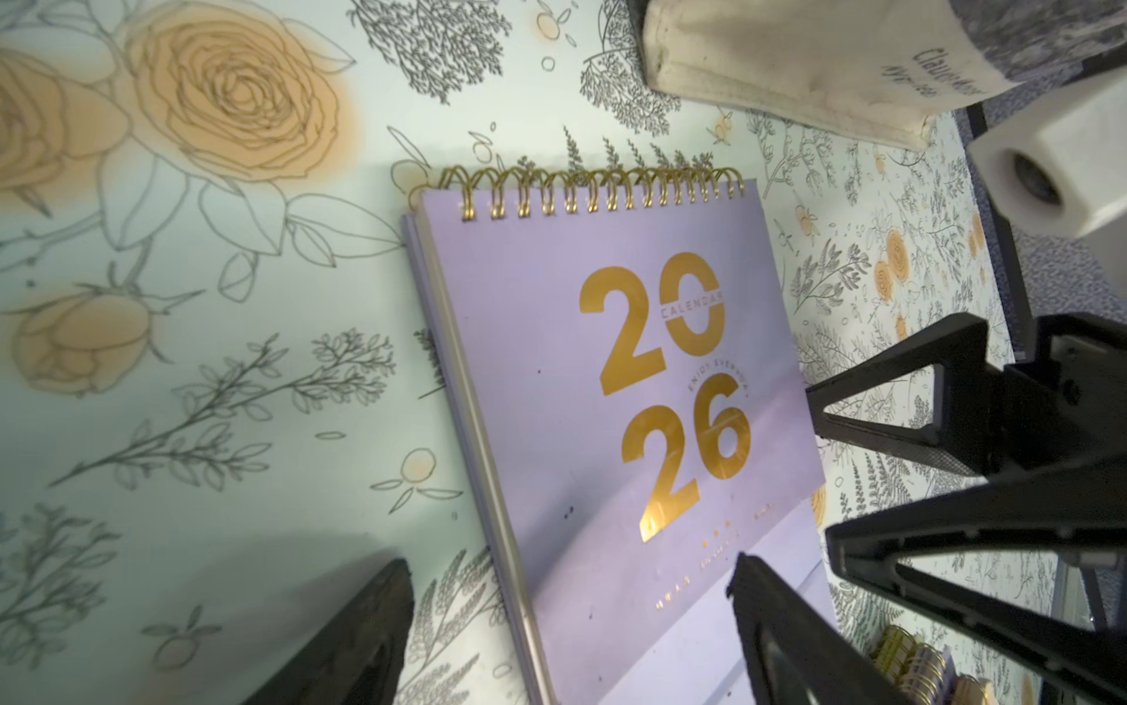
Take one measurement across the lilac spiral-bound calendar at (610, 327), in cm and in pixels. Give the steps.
True size ≈ 14.3 cm
Opposite edges: (570, 176), (687, 608)
Size in the image = sqrt((687 - 570)^2 + (608 - 176)^2) = 448 px
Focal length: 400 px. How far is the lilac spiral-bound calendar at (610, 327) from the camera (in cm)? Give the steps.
Depth = focal length * true size / size in the image = 400 * 14.3 / 448 = 12.8 cm
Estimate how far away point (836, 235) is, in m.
0.249
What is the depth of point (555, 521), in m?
0.113
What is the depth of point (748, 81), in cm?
19.2
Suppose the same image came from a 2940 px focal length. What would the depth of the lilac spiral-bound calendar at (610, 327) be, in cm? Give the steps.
Depth = focal length * true size / size in the image = 2940 * 14.3 / 448 = 93.8 cm
